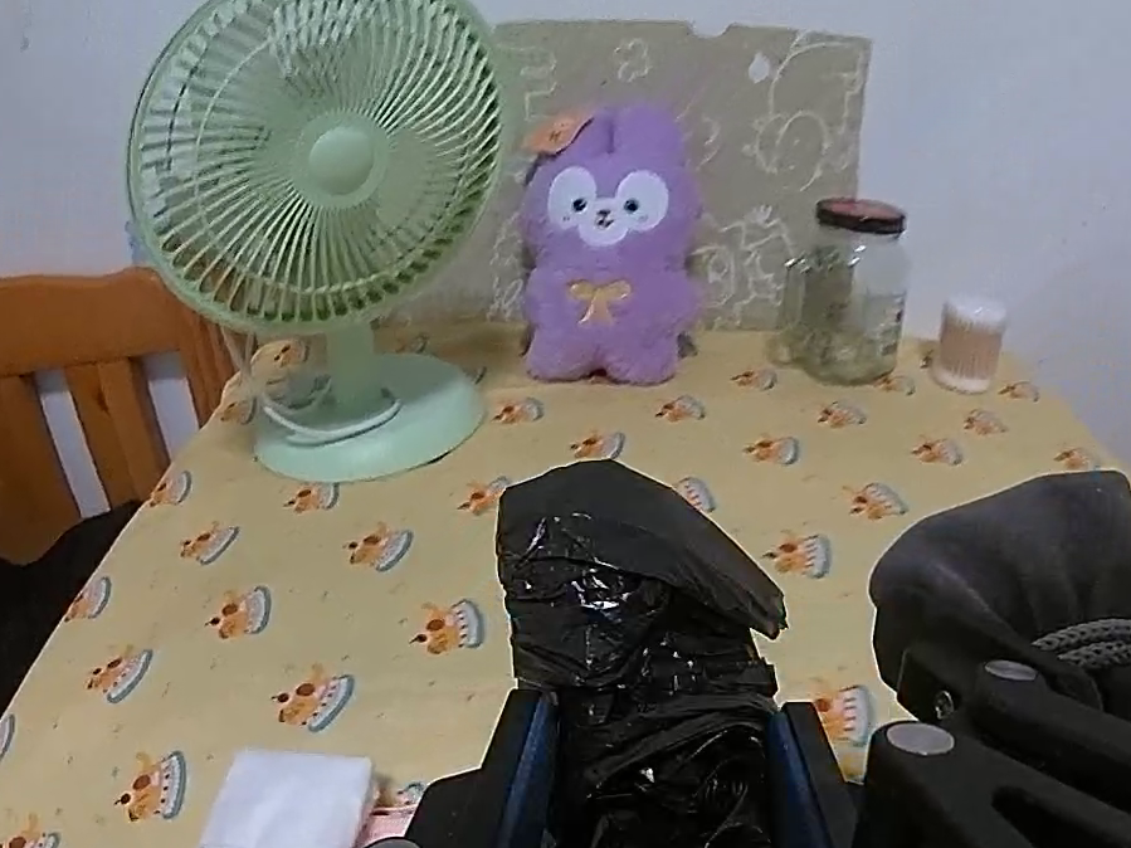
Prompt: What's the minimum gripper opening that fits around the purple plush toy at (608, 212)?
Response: Looks like 12.4 cm.

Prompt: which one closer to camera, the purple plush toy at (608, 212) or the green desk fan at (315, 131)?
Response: the green desk fan

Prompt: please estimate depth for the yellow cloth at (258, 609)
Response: Depth: 36.6 cm.

